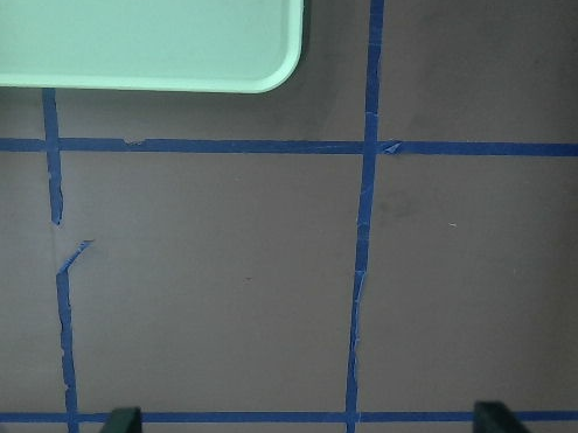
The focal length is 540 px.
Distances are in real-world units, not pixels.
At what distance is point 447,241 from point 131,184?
0.259m

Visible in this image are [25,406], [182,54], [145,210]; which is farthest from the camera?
[25,406]

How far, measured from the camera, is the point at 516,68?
16.61 inches

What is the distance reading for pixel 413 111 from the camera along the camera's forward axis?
16.68 inches

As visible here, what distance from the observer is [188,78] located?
40.0 centimetres

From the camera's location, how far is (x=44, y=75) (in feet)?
1.279

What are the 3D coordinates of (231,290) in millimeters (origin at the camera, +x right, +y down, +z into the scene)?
(-47, 61, 447)

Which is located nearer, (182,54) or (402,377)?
(182,54)

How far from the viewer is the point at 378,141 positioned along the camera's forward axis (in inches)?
16.81

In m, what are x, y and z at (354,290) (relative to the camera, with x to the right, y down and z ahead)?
(0.054, 0.062, 0.456)

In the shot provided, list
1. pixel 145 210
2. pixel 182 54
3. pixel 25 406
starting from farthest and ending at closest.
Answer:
pixel 25 406
pixel 145 210
pixel 182 54

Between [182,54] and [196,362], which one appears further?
[196,362]

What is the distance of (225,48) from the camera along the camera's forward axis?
399 millimetres

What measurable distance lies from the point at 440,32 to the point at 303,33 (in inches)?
4.06

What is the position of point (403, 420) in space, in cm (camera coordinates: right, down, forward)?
(10.3, 18.4, 49.0)

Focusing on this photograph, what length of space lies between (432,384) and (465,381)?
0.029m

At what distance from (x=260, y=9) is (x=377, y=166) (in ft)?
0.484

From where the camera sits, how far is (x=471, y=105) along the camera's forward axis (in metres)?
0.426

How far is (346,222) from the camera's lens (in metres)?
0.441

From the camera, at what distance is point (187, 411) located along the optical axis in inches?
18.54

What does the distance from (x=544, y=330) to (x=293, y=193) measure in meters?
0.252

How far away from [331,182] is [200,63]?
135 millimetres
